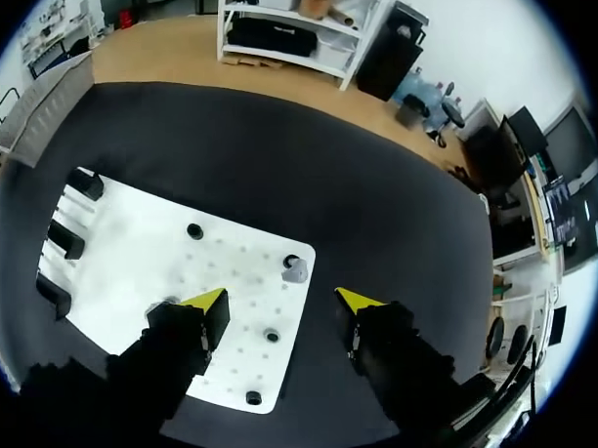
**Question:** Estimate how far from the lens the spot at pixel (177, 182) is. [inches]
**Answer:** ~6.7 in.

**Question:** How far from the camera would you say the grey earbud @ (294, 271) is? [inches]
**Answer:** ~5.3 in.

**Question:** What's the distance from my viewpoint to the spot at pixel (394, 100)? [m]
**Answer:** ~1.666 m.

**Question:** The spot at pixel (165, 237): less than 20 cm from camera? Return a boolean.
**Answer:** True

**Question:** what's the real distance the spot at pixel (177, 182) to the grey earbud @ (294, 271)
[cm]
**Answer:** ~13.9 cm.

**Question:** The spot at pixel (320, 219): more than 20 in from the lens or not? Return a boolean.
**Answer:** False

